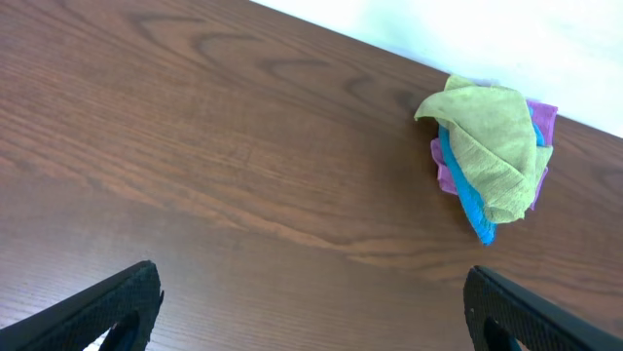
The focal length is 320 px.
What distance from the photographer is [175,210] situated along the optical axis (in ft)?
1.321

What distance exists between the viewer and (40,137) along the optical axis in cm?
39.0

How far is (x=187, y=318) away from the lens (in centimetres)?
37.5

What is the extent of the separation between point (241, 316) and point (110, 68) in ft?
1.230

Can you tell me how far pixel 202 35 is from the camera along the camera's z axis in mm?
473

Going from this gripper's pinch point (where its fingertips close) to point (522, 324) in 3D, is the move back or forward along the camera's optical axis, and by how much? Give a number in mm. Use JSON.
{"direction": "back", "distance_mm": 25}

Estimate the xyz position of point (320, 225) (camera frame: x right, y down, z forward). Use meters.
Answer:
(0.017, 0.072, 0.437)

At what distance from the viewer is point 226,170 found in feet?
1.409

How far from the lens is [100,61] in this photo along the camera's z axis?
16.95 inches

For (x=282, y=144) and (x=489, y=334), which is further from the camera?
(x=282, y=144)

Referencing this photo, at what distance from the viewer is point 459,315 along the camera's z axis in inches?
17.52

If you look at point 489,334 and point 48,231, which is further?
point 48,231

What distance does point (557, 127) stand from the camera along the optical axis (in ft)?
1.895

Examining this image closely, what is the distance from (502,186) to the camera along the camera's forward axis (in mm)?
433

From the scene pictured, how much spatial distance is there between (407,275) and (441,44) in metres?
0.380

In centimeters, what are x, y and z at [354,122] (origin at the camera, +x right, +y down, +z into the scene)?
(7.1, -7.9, 48.9)

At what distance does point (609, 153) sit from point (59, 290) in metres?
0.895

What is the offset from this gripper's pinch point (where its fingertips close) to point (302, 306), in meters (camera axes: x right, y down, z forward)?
(-0.008, 0.136, 0.310)

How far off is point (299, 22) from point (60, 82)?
352mm

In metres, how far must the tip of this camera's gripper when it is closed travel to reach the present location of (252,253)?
0.330

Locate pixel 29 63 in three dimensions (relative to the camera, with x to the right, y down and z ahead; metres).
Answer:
(-0.365, -0.144, 0.410)

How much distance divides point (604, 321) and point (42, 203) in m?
0.812

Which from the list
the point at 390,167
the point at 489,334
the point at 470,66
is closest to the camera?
the point at 489,334

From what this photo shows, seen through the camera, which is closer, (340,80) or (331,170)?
(331,170)

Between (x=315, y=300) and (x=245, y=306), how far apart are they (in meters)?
0.090

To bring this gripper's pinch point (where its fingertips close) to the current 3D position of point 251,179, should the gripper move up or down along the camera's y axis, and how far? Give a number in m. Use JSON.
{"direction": "up", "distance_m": 0.026}

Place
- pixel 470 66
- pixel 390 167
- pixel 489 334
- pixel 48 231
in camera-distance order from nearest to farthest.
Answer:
pixel 489 334
pixel 48 231
pixel 390 167
pixel 470 66
